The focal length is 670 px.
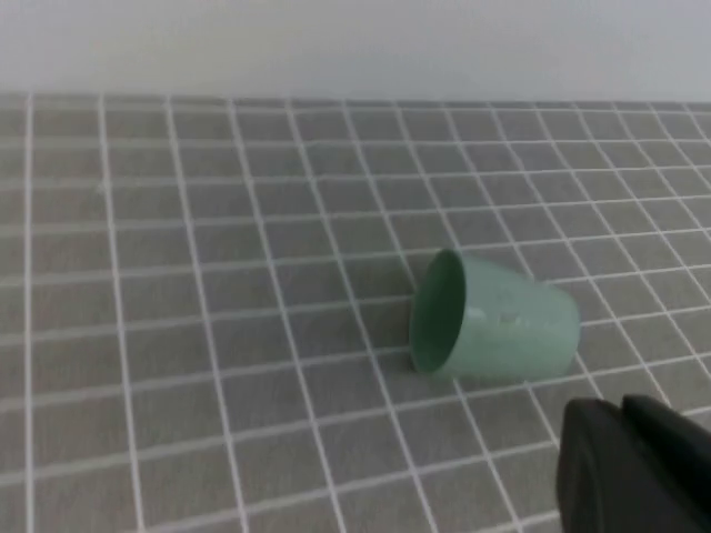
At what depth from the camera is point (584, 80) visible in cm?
66.6

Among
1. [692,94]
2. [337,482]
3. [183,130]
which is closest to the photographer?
[337,482]

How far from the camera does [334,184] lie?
524mm

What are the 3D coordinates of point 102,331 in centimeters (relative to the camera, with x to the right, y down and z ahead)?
(-14.7, 3.3, 40.0)

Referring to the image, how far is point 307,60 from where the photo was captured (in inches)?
21.33

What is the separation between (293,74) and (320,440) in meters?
0.308

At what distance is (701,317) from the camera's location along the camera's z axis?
521 mm

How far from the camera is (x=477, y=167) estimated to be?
22.89 inches

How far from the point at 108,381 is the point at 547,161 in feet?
1.393

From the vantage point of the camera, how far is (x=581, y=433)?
0.100 metres

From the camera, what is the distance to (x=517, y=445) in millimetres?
408

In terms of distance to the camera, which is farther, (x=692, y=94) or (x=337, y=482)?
(x=692, y=94)

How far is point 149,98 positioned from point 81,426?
27.2 cm

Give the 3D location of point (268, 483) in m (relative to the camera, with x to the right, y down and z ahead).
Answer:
(-0.045, 0.112, 0.362)

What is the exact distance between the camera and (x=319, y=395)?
401 mm

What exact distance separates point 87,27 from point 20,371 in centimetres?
23.7

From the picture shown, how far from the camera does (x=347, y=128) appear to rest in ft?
1.897

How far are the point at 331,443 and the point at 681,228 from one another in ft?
1.278

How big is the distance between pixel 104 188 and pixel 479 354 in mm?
284

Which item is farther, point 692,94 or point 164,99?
point 692,94

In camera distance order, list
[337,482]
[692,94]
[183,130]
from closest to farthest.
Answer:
1. [337,482]
2. [183,130]
3. [692,94]

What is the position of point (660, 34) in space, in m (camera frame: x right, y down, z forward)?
(0.300, -0.234, 0.657)

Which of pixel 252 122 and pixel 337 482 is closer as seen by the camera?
pixel 337 482
